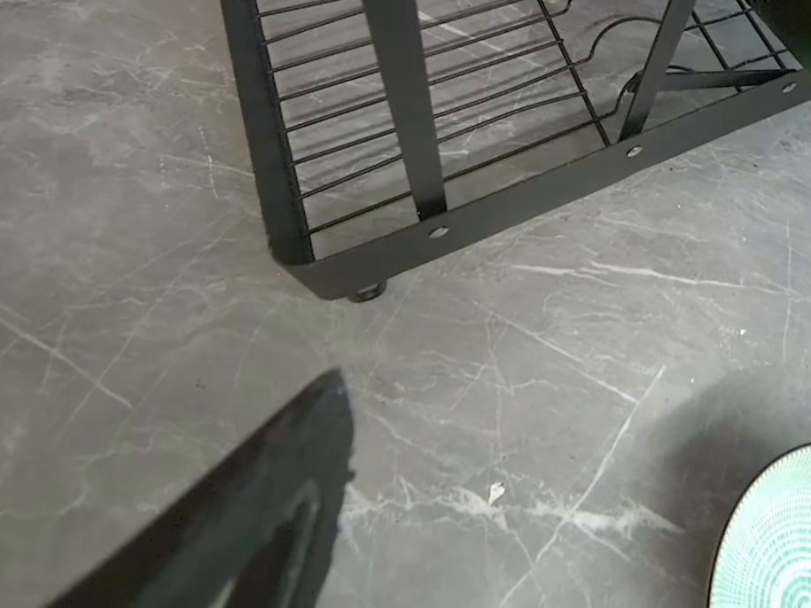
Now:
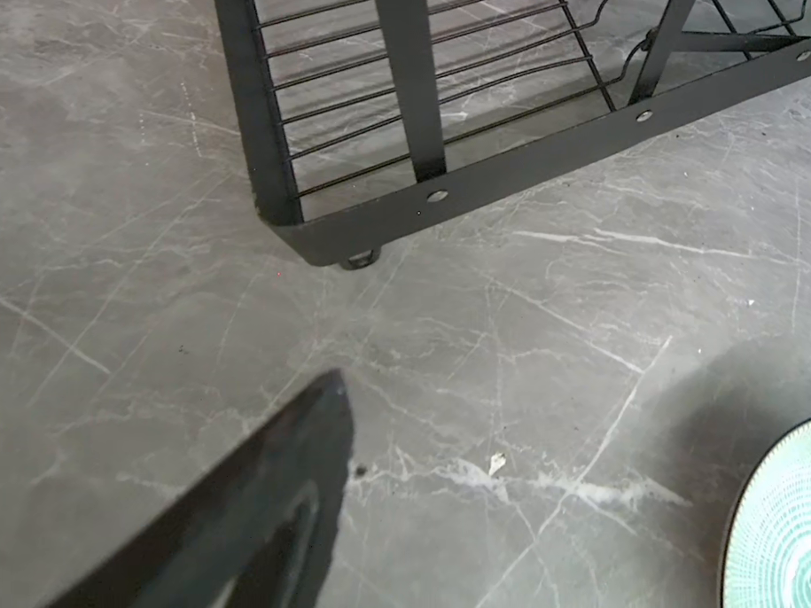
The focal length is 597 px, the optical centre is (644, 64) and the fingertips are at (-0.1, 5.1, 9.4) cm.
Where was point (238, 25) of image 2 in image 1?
[252, 70]
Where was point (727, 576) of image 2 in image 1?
[713, 601]
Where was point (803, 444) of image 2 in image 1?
[791, 472]
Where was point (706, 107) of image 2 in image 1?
[696, 140]
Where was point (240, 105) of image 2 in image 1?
[254, 148]
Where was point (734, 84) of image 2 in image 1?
[722, 118]
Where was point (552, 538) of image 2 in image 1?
[549, 565]
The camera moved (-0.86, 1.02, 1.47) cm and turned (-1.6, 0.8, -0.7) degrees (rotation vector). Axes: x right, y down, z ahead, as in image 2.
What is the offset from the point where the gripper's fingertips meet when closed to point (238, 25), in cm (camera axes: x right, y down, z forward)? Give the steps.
In image 1: (252, 70)
Lens distortion: small, but non-square pixels can throw off triangulation
Estimated depth ≈ 27.1 cm
Right of the camera = (x - centre x) * depth / focal length = (238 - 644) * 27.1 / 597 = -18.4 cm
Down from the camera = (y - centre y) * depth / focal length = (25 - 64) * 27.1 / 597 = -1.8 cm
Offset = (right, down, depth) - fingertips = (-18.4, -1.8, 27.1) - (-0.1, 5.1, 9.4) = (-18.3, -6.9, 17.7) cm
Between the fingers? no
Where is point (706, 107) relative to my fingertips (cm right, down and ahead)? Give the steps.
In image 1: (696, 140)
Lens distortion: small, but non-square pixels can throw off triangulation
Estimated depth ≈ 31.7 cm
Right of the camera ≈ 3.3 cm
Down from the camera ≈ 2.1 cm
Offset = (right, down, depth) - fingertips = (3.3, 2.1, 31.7) - (-0.1, 5.1, 9.4) = (3.4, -3.0, 22.3) cm
Between the fingers? no
